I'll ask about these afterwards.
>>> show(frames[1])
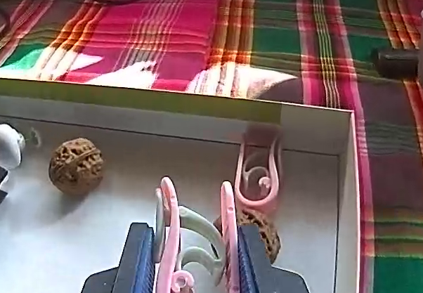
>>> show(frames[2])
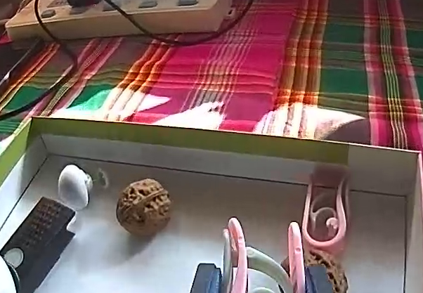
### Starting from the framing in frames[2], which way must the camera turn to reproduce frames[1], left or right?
right

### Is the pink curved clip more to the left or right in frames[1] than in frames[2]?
left

